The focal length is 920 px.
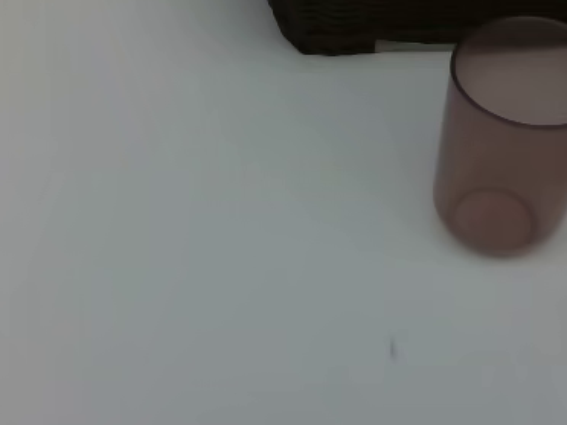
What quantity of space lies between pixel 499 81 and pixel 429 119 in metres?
0.10

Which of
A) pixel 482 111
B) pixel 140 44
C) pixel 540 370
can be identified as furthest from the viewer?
pixel 140 44

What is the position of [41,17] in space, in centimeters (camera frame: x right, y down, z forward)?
(-15.0, -12.1, 58.1)

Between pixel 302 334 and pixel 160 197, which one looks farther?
pixel 160 197

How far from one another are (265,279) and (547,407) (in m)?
0.14

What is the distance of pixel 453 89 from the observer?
0.39 meters

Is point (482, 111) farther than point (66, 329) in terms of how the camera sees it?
No

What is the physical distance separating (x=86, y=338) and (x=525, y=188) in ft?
0.68

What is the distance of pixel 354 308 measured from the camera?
432 millimetres

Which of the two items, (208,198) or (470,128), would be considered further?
(208,198)

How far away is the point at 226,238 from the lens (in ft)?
1.51

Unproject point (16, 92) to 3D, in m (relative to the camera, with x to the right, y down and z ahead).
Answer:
(-0.153, -0.069, 0.536)

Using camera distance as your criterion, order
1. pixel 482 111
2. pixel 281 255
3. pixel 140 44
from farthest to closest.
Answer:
pixel 140 44
pixel 281 255
pixel 482 111

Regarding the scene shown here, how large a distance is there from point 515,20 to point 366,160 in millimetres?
120

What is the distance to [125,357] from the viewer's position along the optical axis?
41.7cm

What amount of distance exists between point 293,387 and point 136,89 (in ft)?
0.71

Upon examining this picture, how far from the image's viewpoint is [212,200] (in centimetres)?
47.8

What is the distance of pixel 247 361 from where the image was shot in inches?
16.31

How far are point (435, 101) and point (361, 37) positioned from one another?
0.184 ft

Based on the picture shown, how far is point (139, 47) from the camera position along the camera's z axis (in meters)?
0.56

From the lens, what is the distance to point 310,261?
0.45 m

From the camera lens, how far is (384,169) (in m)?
0.49

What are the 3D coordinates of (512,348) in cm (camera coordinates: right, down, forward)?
(10.3, 6.1, 41.7)
